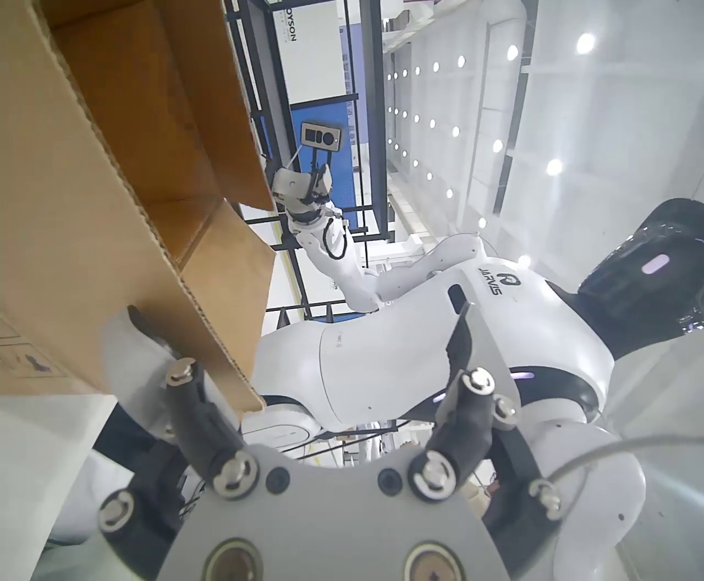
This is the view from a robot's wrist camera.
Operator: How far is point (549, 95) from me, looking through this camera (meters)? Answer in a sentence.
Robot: It's 3.26 meters away.
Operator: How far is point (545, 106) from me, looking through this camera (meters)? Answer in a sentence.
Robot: It's 3.35 meters away.
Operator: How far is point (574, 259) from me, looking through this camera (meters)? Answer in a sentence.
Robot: It's 3.58 meters away.
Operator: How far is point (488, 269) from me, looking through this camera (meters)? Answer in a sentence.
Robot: It's 0.43 meters away.
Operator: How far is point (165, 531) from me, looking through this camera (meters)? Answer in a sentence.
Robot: It's 0.06 meters away.
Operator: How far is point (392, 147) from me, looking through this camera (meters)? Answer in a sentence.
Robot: It's 6.02 meters away.
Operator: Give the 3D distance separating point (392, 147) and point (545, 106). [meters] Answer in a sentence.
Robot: The distance is about 3.20 meters.
